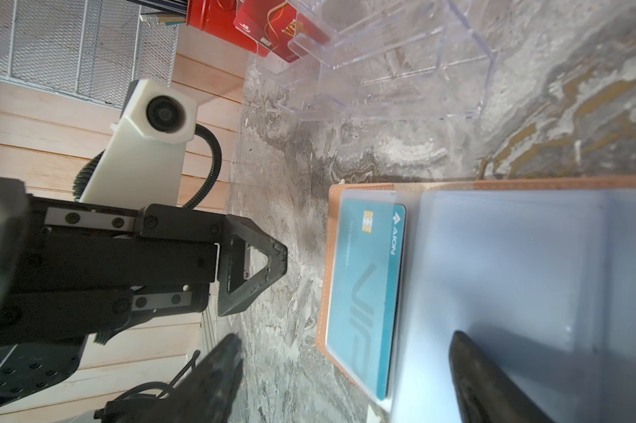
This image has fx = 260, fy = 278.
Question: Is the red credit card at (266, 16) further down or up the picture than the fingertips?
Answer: Up.

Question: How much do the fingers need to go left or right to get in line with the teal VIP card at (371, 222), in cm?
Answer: 1.2 cm right.

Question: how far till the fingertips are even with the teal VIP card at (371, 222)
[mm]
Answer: ~63 mm.

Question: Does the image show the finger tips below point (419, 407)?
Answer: No.

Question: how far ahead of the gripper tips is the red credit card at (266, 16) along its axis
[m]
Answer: ~0.161 m.

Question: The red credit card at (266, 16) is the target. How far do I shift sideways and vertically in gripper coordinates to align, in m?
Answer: 0.060 m left, 0.113 m up.

